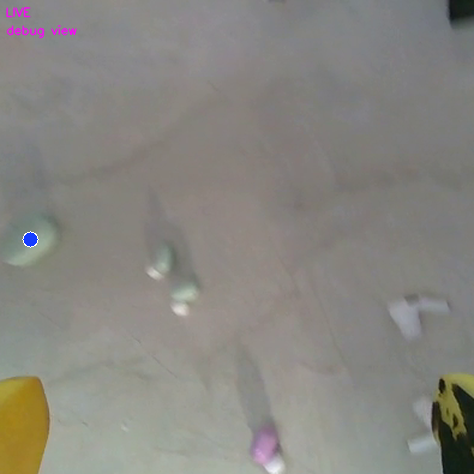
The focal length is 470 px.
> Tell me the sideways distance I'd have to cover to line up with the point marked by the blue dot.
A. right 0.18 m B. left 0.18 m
B
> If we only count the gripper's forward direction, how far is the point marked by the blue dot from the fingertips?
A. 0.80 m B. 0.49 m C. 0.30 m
C
